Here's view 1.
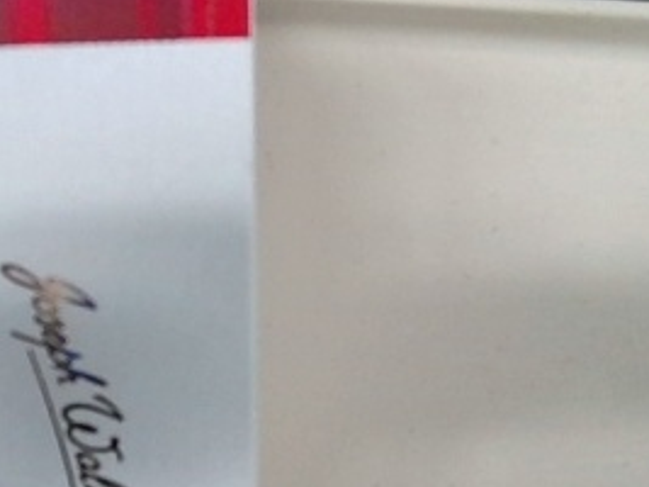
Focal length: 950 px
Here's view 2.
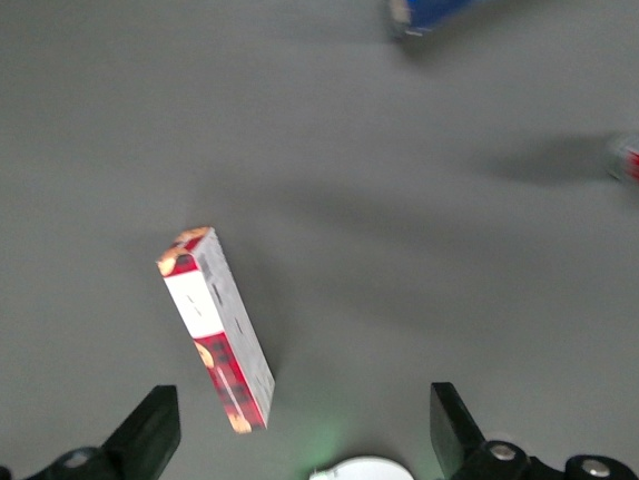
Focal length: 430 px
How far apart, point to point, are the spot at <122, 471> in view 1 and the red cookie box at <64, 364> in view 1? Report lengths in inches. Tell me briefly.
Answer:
Around 0.6 in, point to point.
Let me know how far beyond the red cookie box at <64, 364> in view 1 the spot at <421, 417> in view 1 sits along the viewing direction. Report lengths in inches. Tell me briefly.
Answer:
Close to 4.4 in.
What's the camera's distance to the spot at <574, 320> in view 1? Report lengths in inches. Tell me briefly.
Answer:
The camera is 9.2 in from the spot at <574, 320> in view 1.
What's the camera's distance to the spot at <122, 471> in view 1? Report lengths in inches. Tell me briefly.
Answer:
Close to 4.7 in.
